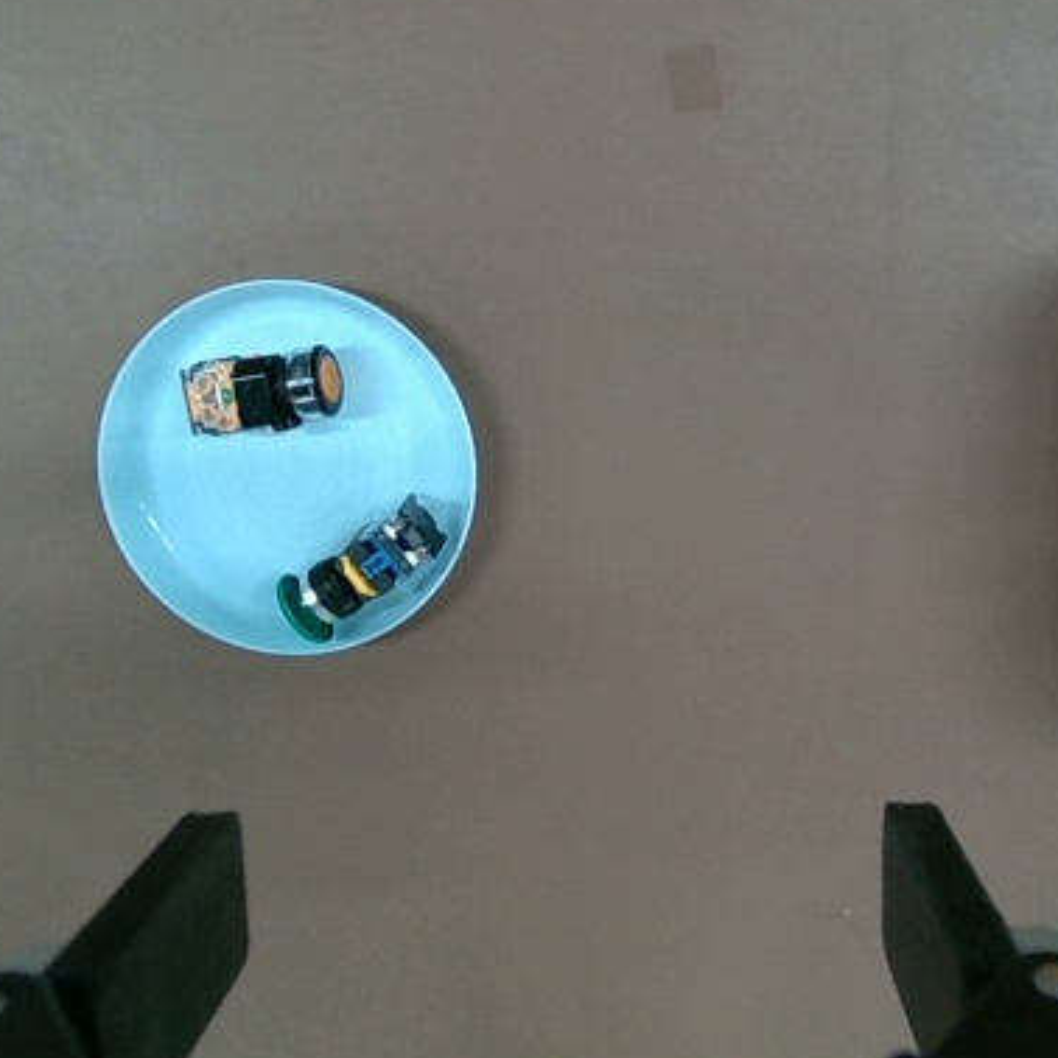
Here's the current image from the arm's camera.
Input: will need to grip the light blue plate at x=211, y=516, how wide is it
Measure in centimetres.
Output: 18.5
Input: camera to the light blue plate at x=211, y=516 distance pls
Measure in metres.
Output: 0.545
